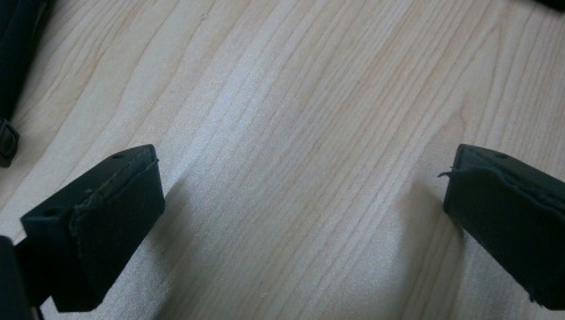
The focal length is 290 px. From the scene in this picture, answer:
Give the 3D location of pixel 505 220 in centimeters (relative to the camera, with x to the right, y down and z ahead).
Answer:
(5.1, 1.4, 6.6)

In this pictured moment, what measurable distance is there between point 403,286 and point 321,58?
0.09 metres

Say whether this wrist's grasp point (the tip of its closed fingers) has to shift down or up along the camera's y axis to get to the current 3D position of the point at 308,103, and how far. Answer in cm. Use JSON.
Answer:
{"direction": "up", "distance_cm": 2.4}

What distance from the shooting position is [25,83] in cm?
11.4

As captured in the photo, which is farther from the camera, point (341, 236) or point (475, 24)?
point (475, 24)

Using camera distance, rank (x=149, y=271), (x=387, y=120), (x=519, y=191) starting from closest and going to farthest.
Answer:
(x=519, y=191) → (x=149, y=271) → (x=387, y=120)

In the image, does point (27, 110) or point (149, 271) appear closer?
point (149, 271)

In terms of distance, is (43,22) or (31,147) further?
(43,22)

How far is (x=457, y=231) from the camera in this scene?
0.304 ft

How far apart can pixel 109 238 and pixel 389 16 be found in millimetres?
136

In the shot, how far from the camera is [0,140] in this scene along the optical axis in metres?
0.10

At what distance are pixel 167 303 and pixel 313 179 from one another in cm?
5.9

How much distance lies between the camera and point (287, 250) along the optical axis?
90mm

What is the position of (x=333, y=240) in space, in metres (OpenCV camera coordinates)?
(0.016, 0.025, 0.091)

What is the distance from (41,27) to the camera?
0.13 m

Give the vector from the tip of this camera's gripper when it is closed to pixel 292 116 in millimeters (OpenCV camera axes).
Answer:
(-6, -18, -3)

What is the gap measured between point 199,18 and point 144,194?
0.09m

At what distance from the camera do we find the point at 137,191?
71 mm

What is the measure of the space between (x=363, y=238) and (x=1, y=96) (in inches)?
5.45

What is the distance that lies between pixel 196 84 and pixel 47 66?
2.48 inches

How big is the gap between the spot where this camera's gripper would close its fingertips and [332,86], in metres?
0.03

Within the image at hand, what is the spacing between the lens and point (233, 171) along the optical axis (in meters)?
0.10

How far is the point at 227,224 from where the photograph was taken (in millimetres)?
93

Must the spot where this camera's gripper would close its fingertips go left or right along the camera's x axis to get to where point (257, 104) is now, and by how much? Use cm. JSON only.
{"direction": "left", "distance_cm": 1.9}

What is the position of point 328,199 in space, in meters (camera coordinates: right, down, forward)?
(0.015, 0.013, 0.096)

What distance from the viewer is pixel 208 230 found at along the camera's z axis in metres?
0.09

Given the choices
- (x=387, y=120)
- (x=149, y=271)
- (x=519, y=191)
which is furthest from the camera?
(x=387, y=120)
